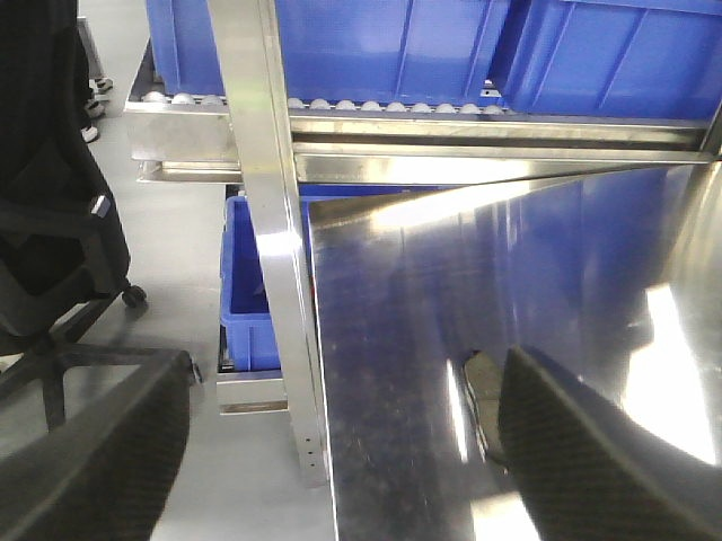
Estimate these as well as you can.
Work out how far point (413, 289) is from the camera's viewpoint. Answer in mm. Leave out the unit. 581
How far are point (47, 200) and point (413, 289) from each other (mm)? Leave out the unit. 650
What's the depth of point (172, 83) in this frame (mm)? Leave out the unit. 721
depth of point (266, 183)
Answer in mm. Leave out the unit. 665
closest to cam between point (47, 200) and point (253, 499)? point (47, 200)
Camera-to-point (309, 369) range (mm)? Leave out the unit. 911
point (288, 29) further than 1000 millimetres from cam no
